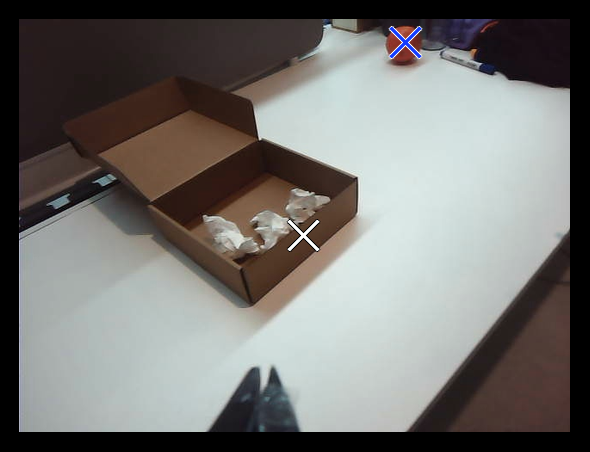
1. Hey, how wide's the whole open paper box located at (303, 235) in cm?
22.3 centimeters.
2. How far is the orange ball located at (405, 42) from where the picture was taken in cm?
86.7 centimeters.
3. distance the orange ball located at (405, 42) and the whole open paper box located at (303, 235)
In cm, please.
62.2 centimeters.
